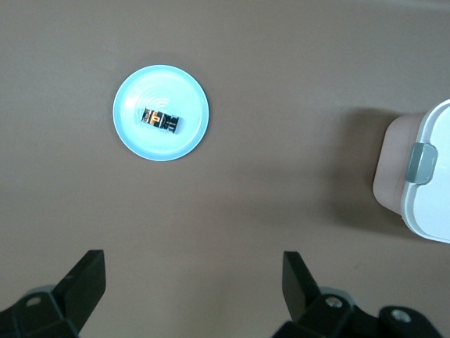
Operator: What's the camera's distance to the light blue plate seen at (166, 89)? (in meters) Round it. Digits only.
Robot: 0.60
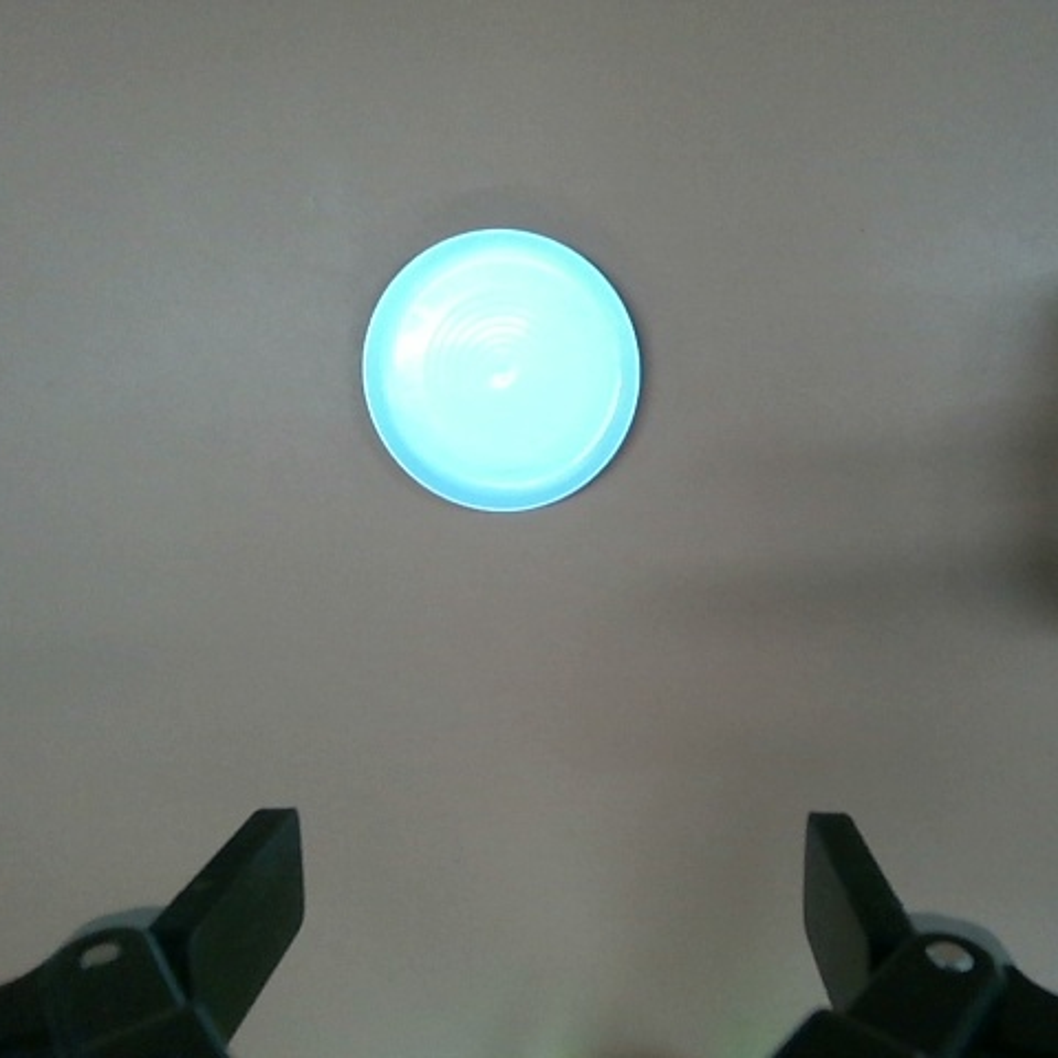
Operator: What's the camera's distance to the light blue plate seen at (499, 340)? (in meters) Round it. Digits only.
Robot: 0.58
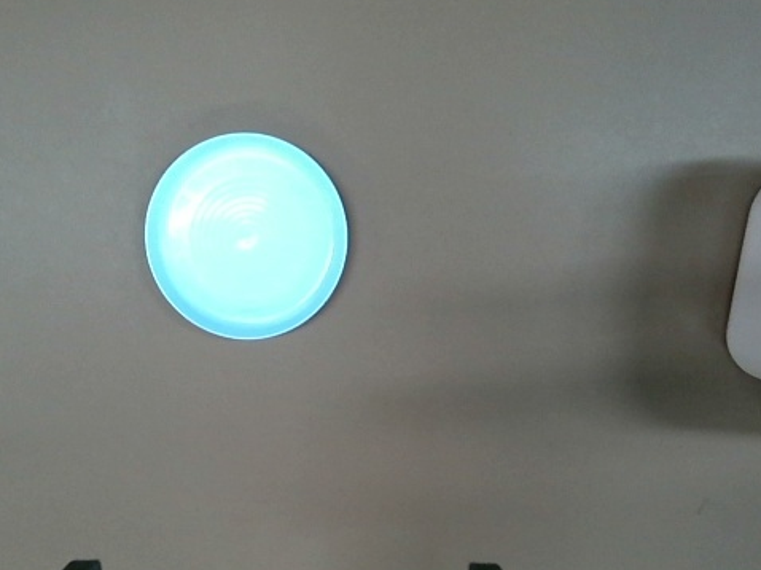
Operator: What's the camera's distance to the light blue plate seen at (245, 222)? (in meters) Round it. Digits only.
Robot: 0.57
